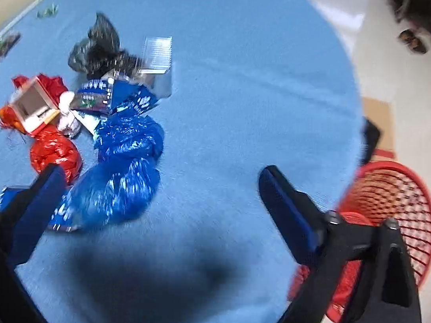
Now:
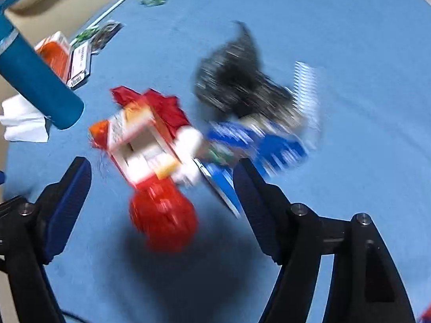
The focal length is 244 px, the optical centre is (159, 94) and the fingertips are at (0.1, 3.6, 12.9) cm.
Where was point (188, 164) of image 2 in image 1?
[67, 115]
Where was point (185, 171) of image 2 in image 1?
[66, 121]
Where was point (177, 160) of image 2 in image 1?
[58, 110]
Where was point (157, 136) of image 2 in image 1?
[44, 97]
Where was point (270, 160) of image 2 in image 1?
[122, 100]
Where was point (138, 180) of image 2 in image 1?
[32, 130]
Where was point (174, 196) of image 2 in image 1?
[59, 137]
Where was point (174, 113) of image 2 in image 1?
[58, 87]
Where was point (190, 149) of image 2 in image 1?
[68, 103]
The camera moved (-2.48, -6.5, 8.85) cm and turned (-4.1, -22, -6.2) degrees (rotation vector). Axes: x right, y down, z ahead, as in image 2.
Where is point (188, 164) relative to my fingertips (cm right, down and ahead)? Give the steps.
Same point in image 1: (67, 115)
Lens distortion: small
With the camera's turn undone = (67, 115) rotated by (4.1, 22, 6.2) degrees = (164, 92)
Disparity in y = 92 - 164 = -72 px
Pixels from centre = 92 - 94 = -2 px
Depth = (focal length * move down - pixels from centre * move ahead) / disparity = (244 * (-6.5) - (-2) * 8.85) / (-72) = (-1586 - (-17.7)) / (-72) = -1568.3 / (-72) = 21.8 cm
Right of the camera: about 2.7 cm
Down from the camera: about 6.5 cm
Offset = (right, down, depth) - fingertips = (2.7, 6.5, 21.8) - (0.1, 3.6, 12.9) = (2.6, 2.9, 8.9) cm
Is that point where the fingertips would close? no
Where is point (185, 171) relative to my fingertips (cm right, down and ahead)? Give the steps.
Same point in image 1: (66, 121)
Lens distortion: small
With the camera's turn undone = (66, 121) rotated by (4.1, 22, 6.2) degrees = (163, 97)
Disparity in y = 97 - 171 = -74 px
Pixels from centre = 97 - 94 = 3 px
Depth = (focal length * move down - pixels from centre * move ahead) / disparity = (244 * (-6.5) - 3 * 8.85) / (-74) = (-1586 - 26.55) / (-74) = -1612.55 / (-74) = 21.8 cm
Right of the camera: about 2.5 cm
Down from the camera: about 7.2 cm
Offset = (right, down, depth) - fingertips = (2.5, 7.2, 21.8) - (0.1, 3.6, 12.9) = (2.4, 3.6, 8.9) cm
Is that point where the fingertips would close? no
